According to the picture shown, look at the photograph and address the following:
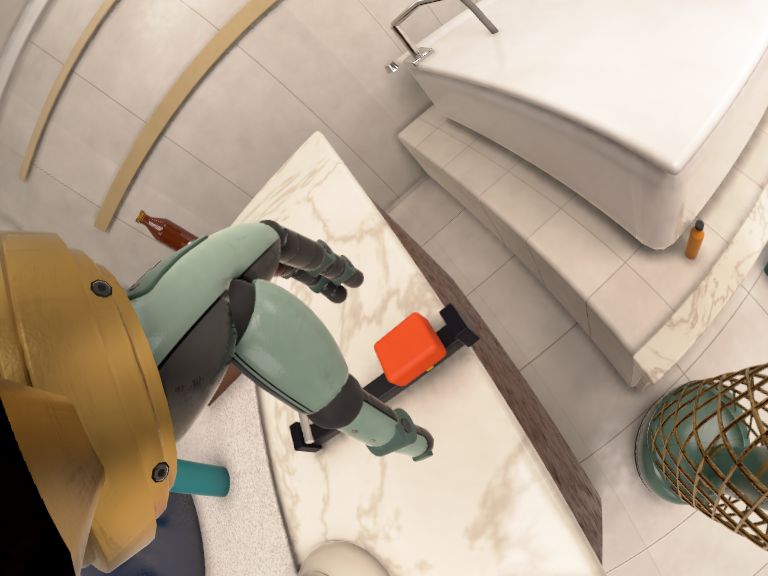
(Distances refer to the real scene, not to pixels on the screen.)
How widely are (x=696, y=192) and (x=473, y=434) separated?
791mm

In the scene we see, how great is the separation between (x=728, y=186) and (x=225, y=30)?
2096 mm

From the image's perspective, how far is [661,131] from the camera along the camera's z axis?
41.4 centimetres

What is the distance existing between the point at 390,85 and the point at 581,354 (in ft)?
5.415

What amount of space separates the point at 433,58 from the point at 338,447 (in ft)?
4.465

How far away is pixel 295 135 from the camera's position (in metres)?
1.597

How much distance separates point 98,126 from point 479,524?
208.8cm

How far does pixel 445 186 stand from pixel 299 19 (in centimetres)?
122.3

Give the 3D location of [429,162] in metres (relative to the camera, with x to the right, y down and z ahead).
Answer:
(0.231, -0.637, 1.548)

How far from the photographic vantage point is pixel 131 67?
0.975 meters

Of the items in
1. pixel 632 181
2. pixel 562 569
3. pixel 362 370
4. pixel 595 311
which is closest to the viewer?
pixel 562 569

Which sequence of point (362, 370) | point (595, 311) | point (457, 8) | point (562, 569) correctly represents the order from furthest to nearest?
point (457, 8) > point (595, 311) > point (362, 370) > point (562, 569)

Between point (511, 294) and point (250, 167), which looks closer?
point (511, 294)

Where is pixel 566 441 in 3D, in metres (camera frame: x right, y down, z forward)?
(0.666, 0.560, 0.957)

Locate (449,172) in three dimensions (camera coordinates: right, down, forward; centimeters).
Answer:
(29.4, -51.8, 136.8)

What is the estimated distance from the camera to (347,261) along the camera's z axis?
0.170 m

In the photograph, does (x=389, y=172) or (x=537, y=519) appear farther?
(x=389, y=172)

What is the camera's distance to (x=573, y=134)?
0.654 metres

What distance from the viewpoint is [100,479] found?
2.0 cm

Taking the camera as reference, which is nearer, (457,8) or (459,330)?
(459,330)

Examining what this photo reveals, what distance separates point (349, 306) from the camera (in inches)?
18.20

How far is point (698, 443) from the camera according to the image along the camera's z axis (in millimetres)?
323

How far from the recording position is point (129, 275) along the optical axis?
1700 millimetres
